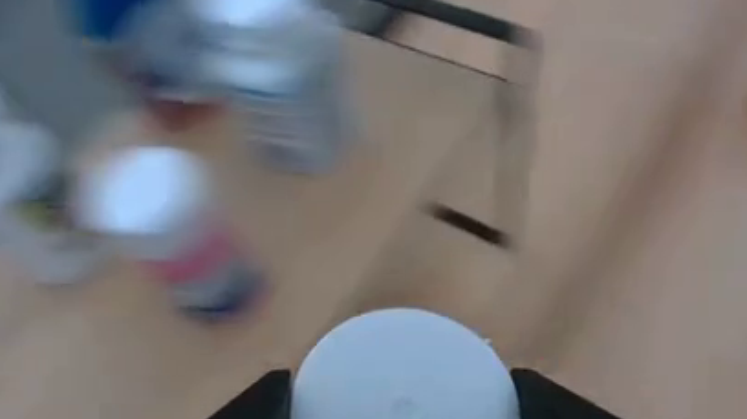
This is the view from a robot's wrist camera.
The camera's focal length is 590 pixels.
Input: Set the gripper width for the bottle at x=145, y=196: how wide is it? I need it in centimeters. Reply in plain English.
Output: To fit around the bottle at x=145, y=196, the fingers should spread 3.6 cm.
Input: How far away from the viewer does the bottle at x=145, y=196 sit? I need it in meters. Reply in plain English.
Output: Seen from the camera, the bottle at x=145, y=196 lies at a depth of 0.207 m.
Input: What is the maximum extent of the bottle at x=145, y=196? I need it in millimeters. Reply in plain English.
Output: In real life, the bottle at x=145, y=196 is about 82 mm long.
